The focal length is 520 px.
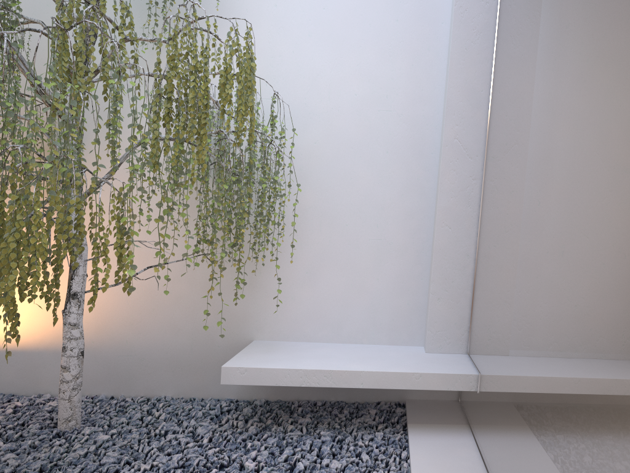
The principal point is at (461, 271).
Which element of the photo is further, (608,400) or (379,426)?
(379,426)

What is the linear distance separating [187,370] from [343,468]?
1549mm

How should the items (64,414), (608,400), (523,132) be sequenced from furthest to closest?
(64,414) > (523,132) > (608,400)

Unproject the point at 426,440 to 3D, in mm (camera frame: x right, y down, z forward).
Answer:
(-182, 977, 3004)

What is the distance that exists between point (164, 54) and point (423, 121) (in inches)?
67.3

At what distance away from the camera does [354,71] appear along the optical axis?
3.48m

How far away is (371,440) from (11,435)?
1.90 meters

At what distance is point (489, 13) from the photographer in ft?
11.1

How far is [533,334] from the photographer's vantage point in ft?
6.61

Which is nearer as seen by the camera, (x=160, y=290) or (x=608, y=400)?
(x=608, y=400)

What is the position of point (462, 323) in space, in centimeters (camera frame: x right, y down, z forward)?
(2, 35, 353)

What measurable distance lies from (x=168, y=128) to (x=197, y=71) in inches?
12.1

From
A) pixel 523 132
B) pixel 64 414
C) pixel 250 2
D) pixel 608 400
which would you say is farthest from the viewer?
pixel 250 2

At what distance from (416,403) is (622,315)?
260 cm

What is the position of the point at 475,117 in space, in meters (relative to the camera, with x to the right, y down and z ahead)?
(0.08, -1.02, 3.42)

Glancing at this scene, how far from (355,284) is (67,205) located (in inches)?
73.3

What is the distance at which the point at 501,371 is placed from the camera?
8.24 ft

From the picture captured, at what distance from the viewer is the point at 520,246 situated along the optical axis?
233 cm

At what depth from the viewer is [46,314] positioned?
3356 millimetres

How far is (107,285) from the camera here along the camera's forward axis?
6.94 ft

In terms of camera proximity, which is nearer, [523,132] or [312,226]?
[523,132]

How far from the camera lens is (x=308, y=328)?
11.7ft

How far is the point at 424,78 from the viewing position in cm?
354
